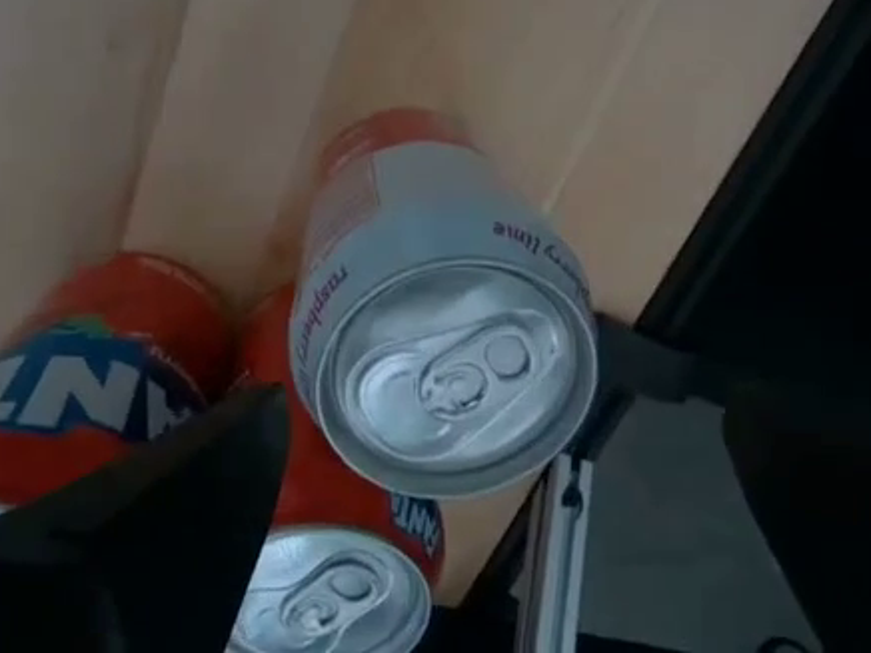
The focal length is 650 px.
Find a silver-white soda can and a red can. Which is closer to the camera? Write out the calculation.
Silver-white soda can: pixel (444, 342), depth ≈ 12.1 cm
Red can: pixel (106, 370), depth ≈ 16.3 cm
Compare the depths: 12.1 < 16.3
Answer: silver-white soda can
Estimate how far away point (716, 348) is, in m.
0.282
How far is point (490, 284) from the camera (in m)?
0.120
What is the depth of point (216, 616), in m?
0.082
